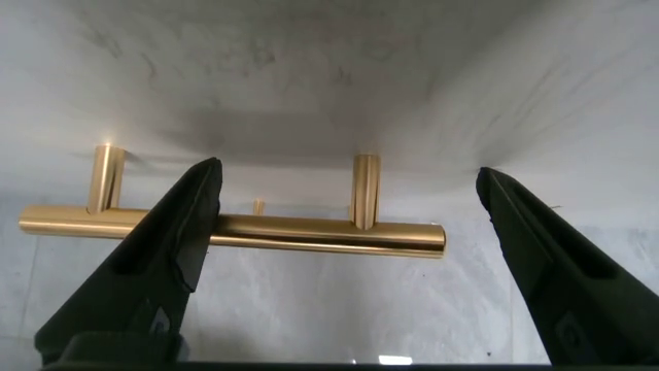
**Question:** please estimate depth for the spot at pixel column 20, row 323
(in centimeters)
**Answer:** The camera is 54.2cm from the spot at pixel column 20, row 323.

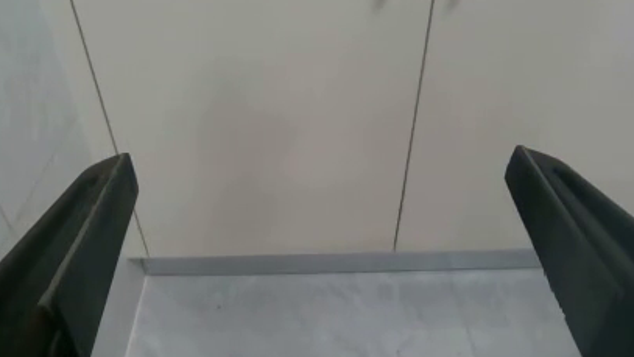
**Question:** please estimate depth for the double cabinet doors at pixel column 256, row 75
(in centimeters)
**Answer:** The camera is 60.3cm from the double cabinet doors at pixel column 256, row 75.

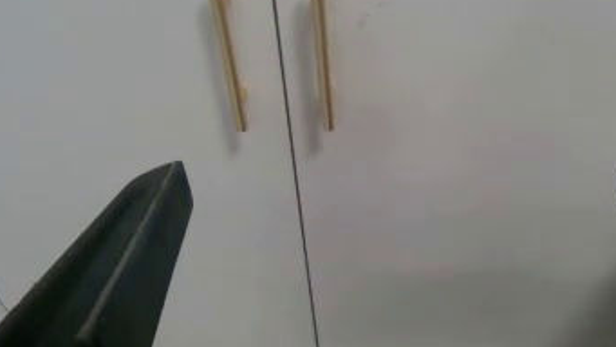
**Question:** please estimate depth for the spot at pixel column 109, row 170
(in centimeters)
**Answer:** The camera is 61.9cm from the spot at pixel column 109, row 170.

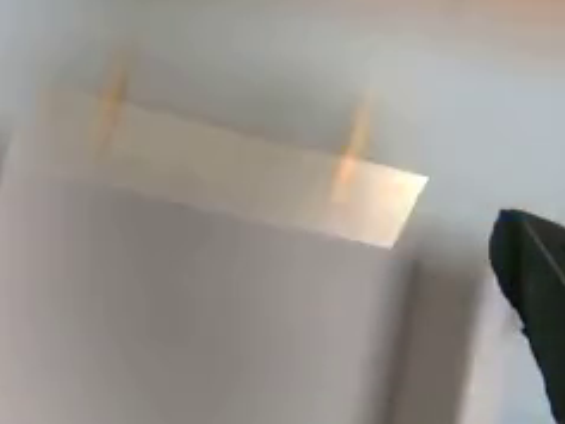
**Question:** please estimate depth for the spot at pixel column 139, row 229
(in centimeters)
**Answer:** The camera is 54.6cm from the spot at pixel column 139, row 229.

